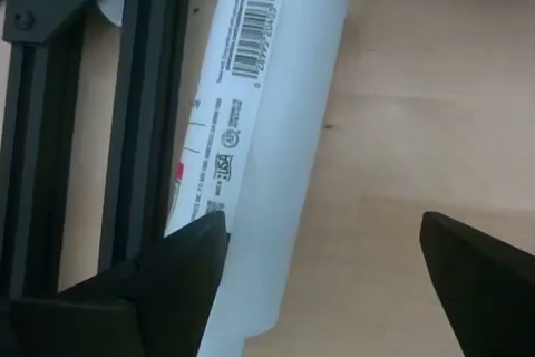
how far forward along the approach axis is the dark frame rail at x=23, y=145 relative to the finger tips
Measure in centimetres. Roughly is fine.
~5cm
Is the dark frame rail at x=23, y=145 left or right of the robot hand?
left
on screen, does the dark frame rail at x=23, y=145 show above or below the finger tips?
above
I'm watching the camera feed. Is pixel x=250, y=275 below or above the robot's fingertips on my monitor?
below
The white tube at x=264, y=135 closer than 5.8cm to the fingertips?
yes
